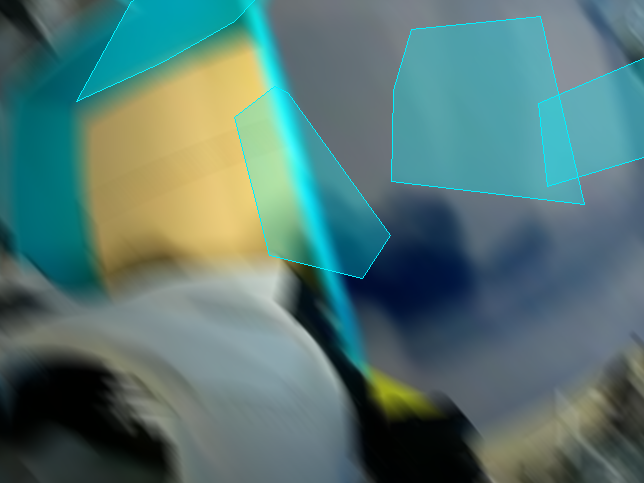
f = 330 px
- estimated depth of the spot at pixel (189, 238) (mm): 340
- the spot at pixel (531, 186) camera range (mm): 336
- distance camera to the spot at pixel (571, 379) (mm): 338
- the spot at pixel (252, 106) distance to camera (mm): 336
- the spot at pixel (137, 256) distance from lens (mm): 340
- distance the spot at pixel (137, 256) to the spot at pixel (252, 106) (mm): 219
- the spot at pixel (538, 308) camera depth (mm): 338
